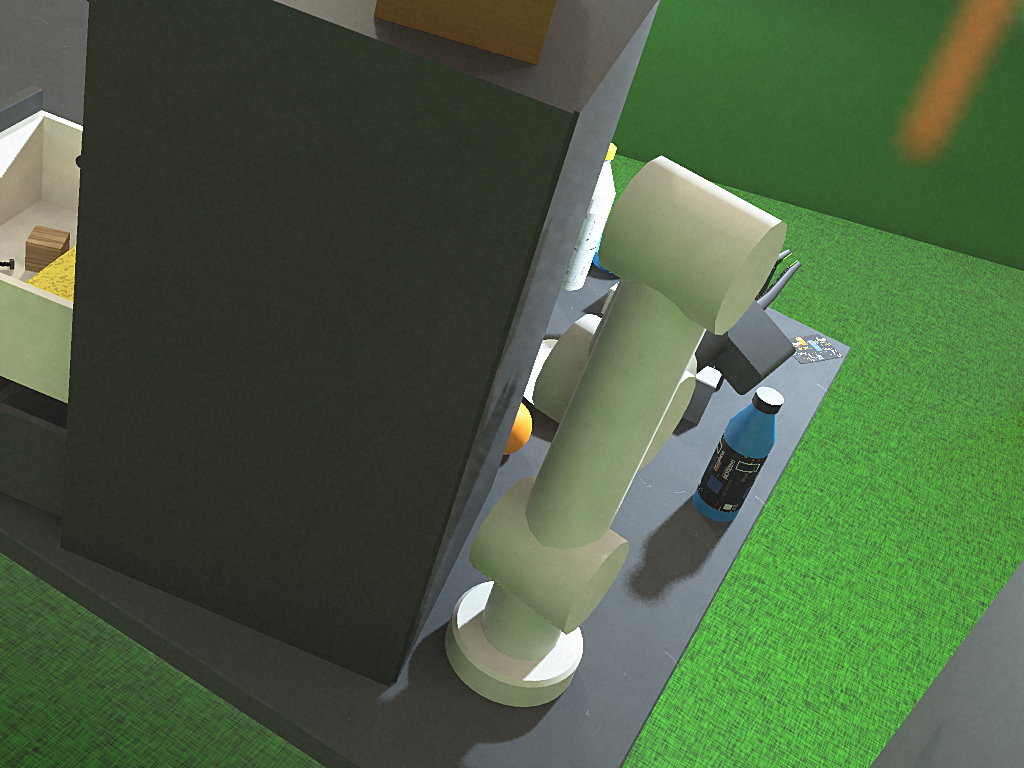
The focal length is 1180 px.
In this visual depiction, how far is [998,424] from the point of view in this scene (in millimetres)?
3475

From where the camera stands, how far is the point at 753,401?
123.0 cm

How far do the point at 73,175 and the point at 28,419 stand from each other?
0.940ft

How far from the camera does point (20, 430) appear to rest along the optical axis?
997 mm

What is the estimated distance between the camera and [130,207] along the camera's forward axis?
32.18 inches

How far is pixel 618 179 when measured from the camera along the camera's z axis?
161.93 inches

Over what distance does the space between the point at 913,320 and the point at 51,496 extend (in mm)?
3325

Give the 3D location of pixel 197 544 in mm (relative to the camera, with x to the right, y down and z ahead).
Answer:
(-262, 134, 979)

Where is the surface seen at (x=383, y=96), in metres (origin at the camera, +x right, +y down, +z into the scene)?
(-0.079, -0.176, 0.720)

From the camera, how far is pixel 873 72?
13.207 ft

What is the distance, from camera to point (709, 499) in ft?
4.228

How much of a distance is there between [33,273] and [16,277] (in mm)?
16

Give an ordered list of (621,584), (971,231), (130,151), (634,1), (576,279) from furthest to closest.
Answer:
1. (971,231)
2. (576,279)
3. (621,584)
4. (634,1)
5. (130,151)

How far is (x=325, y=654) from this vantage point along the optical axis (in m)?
1.007

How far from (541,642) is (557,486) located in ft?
0.541

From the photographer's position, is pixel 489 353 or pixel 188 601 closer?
pixel 489 353

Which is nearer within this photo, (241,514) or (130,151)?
(130,151)
